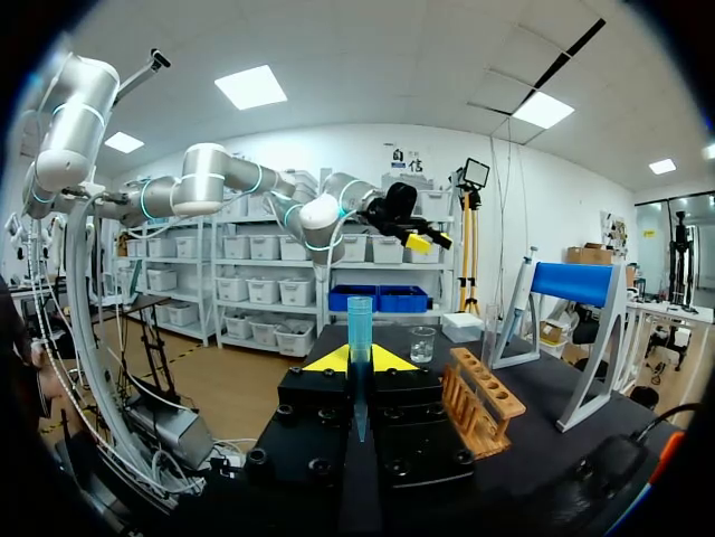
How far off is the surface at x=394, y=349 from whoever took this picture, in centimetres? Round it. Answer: I'd say 66 cm.
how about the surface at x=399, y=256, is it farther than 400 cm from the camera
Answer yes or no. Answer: No
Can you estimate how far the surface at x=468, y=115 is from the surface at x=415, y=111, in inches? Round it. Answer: 25 in or so.
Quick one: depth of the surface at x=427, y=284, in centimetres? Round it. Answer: I'd say 254 cm.
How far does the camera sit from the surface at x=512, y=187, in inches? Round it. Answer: That's 98 in.
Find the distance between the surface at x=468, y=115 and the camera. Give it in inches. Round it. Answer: About 84 in from the camera.
